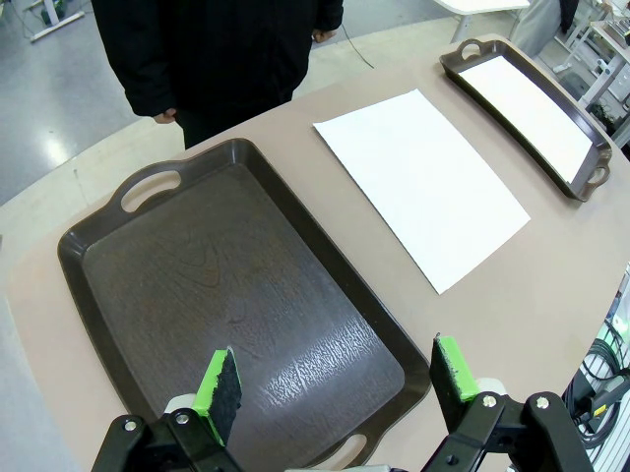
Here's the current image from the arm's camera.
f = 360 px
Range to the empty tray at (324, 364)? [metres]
Roughly 0.369 m.
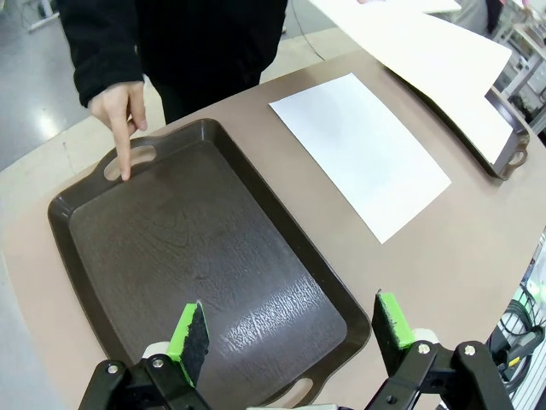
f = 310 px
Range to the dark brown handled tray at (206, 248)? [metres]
Roughly 0.390 m.
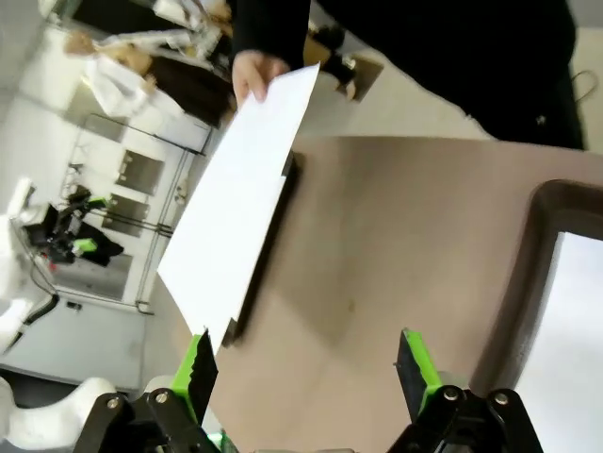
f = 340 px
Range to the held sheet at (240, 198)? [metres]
Roughly 0.333 m.
